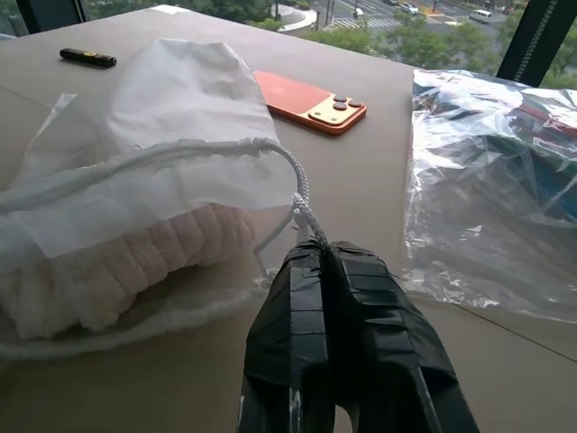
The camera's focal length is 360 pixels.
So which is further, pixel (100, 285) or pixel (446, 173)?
Pixel (446, 173).
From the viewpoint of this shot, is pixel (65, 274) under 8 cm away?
No.
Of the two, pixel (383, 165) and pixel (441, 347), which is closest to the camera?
Pixel (441, 347).
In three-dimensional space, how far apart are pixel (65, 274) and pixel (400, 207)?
22.2 cm.
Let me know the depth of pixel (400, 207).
27.2 cm.
